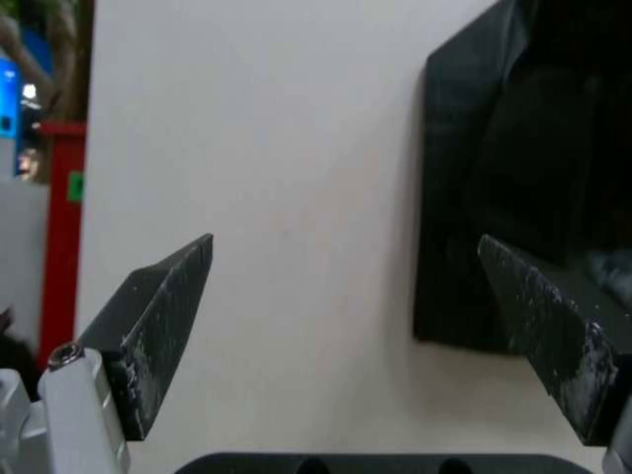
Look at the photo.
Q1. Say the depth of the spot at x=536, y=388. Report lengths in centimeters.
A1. 41.7 centimeters

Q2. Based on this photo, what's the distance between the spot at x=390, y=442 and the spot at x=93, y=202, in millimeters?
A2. 460 millimeters

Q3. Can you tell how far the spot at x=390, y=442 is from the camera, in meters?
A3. 0.419 meters

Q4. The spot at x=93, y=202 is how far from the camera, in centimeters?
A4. 42.6 centimeters

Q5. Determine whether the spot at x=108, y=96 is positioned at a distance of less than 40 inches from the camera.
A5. Yes

